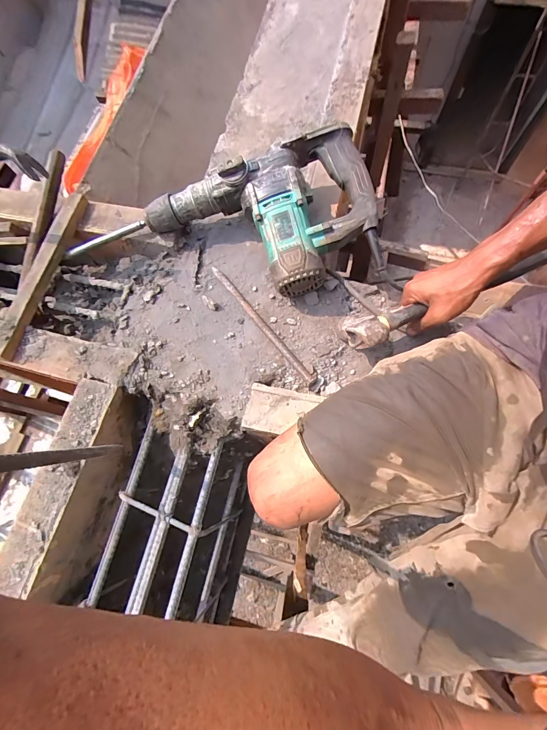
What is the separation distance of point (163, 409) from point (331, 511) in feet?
0.999

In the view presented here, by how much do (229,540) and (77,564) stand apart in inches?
13.10

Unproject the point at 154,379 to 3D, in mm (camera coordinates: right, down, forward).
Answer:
(-190, 23, 539)

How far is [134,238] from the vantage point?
618mm

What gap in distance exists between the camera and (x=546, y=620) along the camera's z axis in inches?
13.62

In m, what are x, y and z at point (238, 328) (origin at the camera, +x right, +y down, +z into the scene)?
(-0.058, -0.061, 0.564)

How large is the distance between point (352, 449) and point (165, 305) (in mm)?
394

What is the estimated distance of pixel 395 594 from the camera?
1.506ft

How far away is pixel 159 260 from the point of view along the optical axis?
2.085ft

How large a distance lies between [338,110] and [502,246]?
0.471 m

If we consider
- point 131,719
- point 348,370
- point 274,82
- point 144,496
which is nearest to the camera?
point 131,719

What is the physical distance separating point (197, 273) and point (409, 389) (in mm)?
408

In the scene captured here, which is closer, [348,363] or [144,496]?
[348,363]

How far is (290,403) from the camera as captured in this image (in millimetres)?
498

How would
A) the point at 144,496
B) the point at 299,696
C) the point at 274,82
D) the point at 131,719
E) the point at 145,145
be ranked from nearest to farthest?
the point at 131,719 → the point at 299,696 → the point at 144,496 → the point at 274,82 → the point at 145,145

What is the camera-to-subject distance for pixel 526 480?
0.333 meters

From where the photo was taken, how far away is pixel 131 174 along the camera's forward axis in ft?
2.781

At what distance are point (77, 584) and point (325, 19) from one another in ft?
4.064

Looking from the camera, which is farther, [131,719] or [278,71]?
[278,71]

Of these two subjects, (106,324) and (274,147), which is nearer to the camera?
(274,147)

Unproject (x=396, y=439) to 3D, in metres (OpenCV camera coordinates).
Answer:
(0.137, 0.083, 0.377)

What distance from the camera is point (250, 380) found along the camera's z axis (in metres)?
0.522

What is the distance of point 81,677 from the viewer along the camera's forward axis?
0.316 feet
